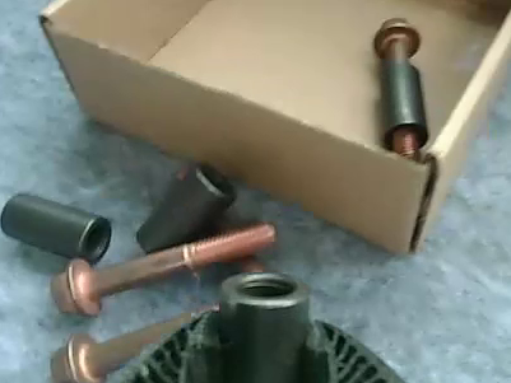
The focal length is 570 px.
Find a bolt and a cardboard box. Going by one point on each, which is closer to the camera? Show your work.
Bolt: pixel (80, 288), depth ≈ 18.6 cm
Cardboard box: pixel (213, 40), depth ≈ 27.1 cm
Depths: 18.6 < 27.1
Closer: bolt
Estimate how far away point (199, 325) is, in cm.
12.1
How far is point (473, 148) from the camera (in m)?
0.232
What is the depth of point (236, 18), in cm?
27.9
